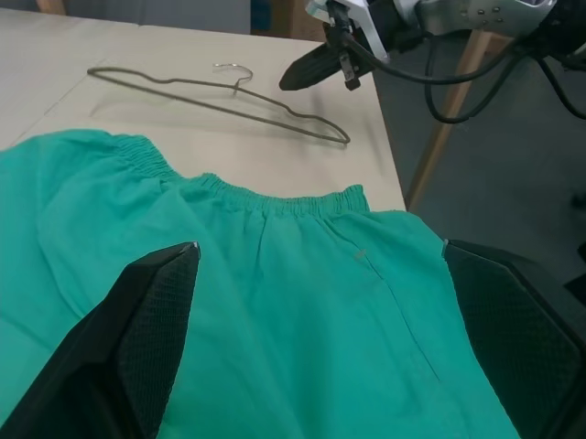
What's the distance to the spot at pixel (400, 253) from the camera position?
The spot at pixel (400, 253) lies at roughly 10.5 in from the camera.
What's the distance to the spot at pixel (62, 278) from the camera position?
The spot at pixel (62, 278) lies at roughly 8.8 in from the camera.
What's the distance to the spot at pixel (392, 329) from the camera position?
The spot at pixel (392, 329) lies at roughly 9.1 in from the camera.
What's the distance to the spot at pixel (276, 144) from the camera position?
The spot at pixel (276, 144) lies at roughly 15.3 in from the camera.
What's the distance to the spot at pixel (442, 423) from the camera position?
The spot at pixel (442, 423) lies at roughly 7.6 in from the camera.
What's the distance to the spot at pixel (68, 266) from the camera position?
The spot at pixel (68, 266) lies at roughly 8.8 in from the camera.
